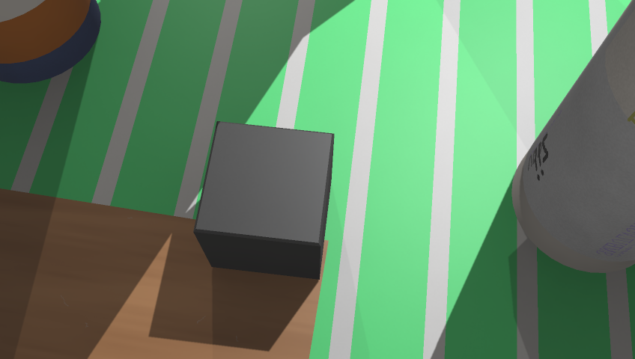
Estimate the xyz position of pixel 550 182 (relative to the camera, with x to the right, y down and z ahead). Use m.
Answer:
(0.079, 0.001, 0.212)

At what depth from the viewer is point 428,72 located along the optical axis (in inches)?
10.79

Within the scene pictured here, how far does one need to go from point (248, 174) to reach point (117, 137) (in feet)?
0.268

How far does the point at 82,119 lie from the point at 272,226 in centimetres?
11.4

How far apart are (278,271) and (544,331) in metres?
0.100

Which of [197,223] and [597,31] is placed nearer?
[197,223]

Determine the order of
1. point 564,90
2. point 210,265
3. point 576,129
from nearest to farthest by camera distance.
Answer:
point 576,129, point 210,265, point 564,90

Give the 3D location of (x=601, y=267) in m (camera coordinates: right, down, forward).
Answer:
(0.105, 0.033, 0.231)

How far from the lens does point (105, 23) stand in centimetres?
28.4

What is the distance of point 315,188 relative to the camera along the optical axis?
8.10 inches

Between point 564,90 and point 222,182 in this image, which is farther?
point 564,90

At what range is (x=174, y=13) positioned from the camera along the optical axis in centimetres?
28.7

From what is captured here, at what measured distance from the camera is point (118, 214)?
0.245m

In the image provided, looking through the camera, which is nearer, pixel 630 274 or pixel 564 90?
pixel 630 274

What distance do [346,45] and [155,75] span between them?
8.6 centimetres

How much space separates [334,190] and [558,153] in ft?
0.287

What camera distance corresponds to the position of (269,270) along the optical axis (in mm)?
231

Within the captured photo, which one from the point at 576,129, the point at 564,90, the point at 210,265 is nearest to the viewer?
the point at 576,129

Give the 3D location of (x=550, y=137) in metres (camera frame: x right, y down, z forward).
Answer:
(0.078, -0.014, 0.210)

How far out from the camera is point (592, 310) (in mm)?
231

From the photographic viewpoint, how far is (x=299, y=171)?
20.8 cm

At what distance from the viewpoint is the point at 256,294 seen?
0.233 m

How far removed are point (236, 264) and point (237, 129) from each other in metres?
0.051
